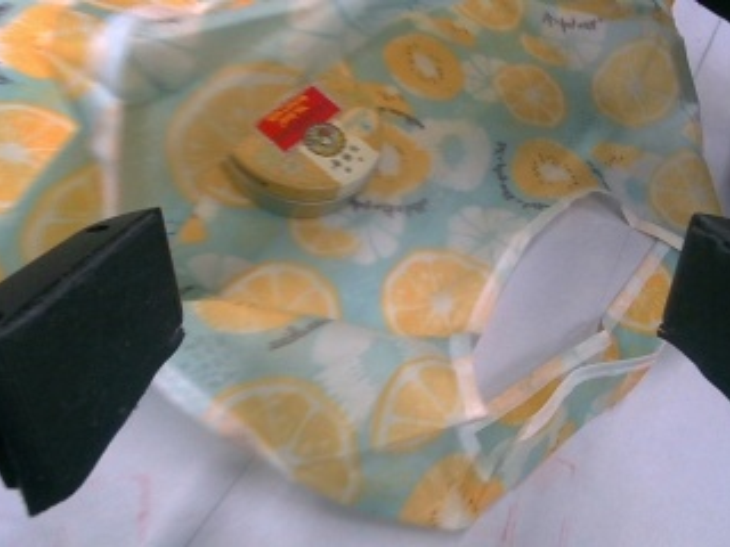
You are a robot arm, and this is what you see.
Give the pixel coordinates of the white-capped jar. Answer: I can't see the white-capped jar here.
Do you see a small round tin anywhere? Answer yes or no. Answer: Yes
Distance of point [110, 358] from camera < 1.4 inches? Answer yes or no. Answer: No
